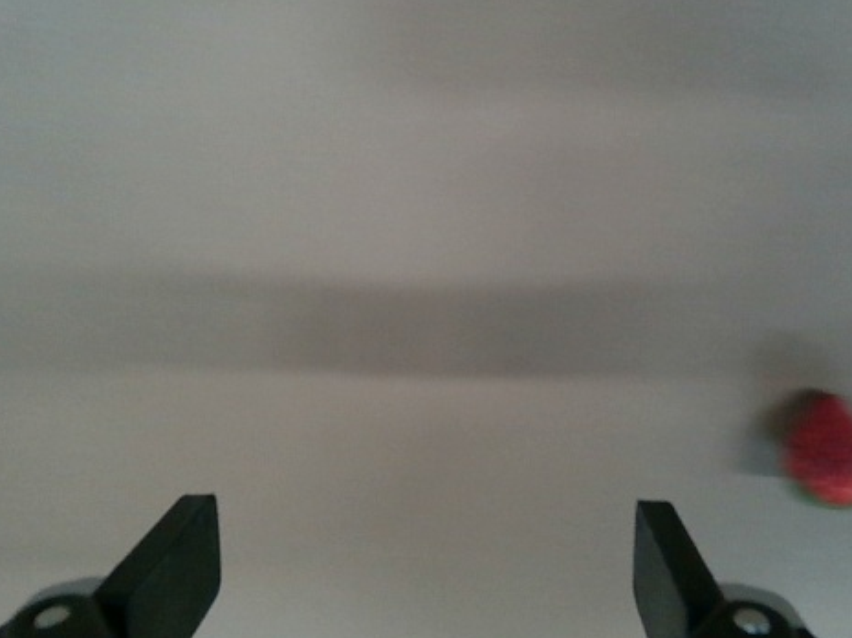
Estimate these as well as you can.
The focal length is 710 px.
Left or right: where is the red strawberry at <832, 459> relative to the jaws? right
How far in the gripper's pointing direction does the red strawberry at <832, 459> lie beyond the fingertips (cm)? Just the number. 7.3
